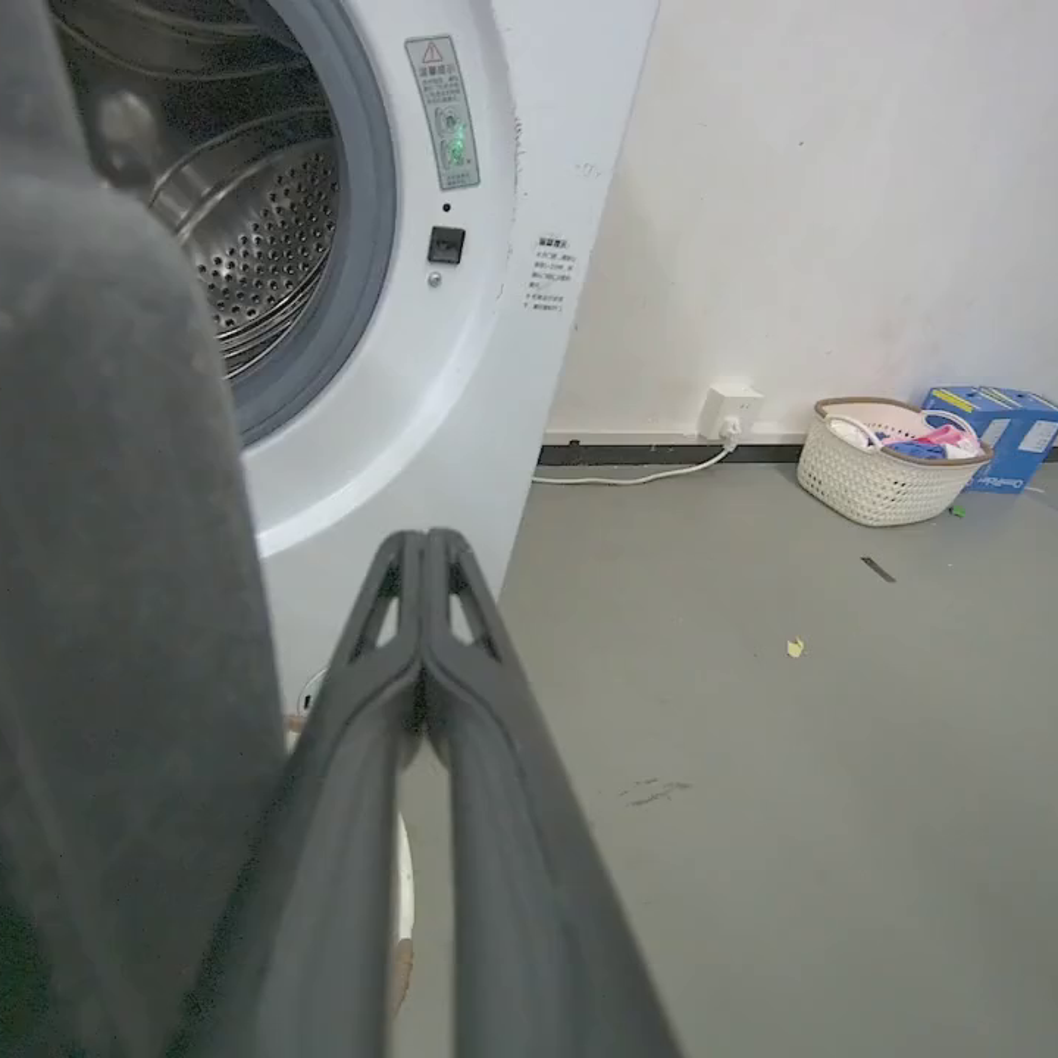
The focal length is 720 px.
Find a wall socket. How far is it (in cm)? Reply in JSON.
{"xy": [732, 401], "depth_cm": 127.2}
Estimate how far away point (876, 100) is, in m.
1.030
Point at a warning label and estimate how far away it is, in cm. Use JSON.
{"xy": [548, 288], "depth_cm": 46.8}
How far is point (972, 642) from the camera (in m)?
1.018
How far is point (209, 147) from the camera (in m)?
0.695
